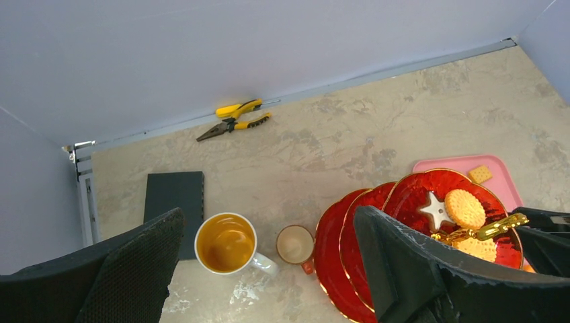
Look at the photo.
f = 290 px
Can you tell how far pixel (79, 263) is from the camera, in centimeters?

It's 7.8 centimeters away.

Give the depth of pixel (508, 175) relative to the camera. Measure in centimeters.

Maybe 62.3 centimeters.

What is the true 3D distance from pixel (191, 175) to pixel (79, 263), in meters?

I'd say 0.482 meters.

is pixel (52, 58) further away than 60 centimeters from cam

no

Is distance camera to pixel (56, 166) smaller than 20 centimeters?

no

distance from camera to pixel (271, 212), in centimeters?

Looks like 55.4 centimeters.

